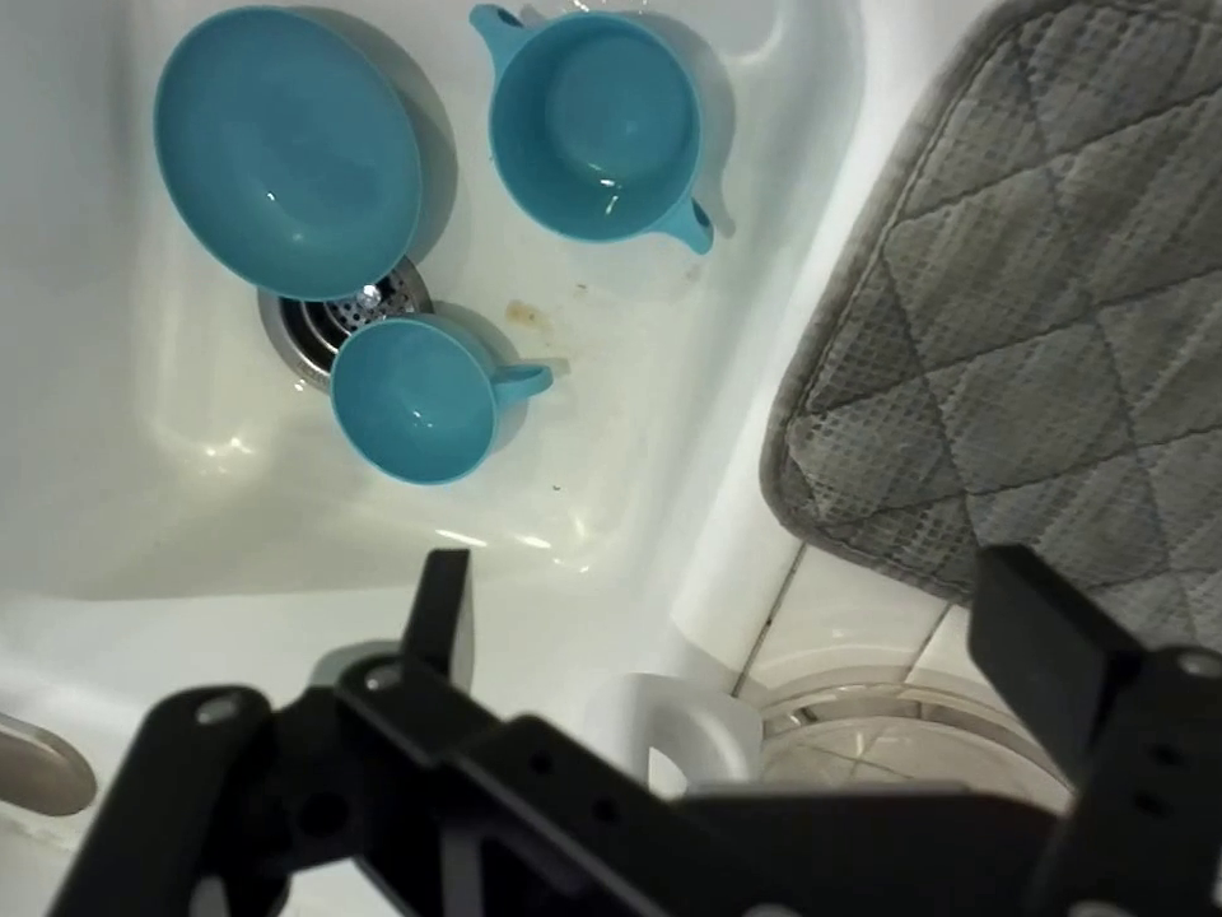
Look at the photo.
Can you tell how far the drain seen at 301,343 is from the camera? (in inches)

22.3 inches.

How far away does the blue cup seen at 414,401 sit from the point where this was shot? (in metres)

0.550 metres.

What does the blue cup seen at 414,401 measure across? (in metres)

0.103 metres.

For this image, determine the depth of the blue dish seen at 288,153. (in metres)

0.496 metres.

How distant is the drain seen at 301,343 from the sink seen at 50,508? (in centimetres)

16.9 centimetres.

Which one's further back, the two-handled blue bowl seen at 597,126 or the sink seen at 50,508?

The sink.

